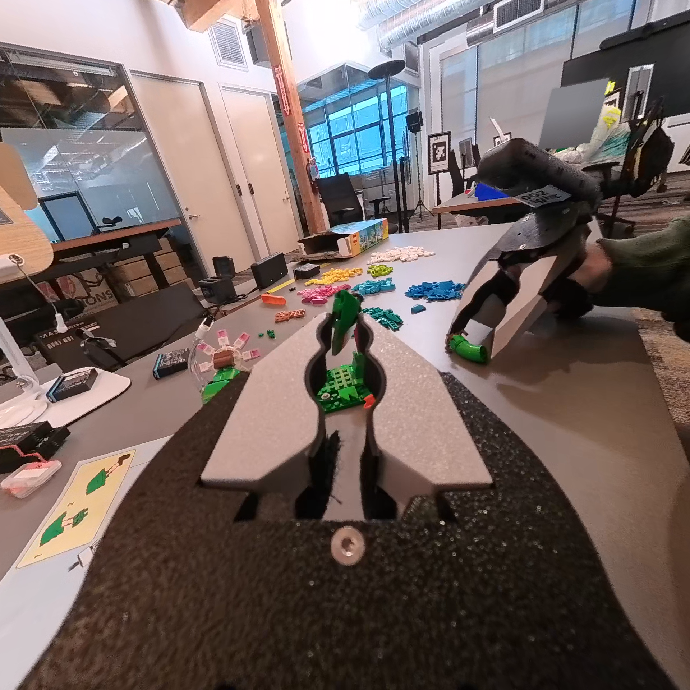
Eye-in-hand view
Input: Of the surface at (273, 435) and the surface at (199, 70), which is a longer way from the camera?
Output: surface at (199, 70)
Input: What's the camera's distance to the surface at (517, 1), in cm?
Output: 438.1
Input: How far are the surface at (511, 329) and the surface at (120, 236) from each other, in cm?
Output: 178.5
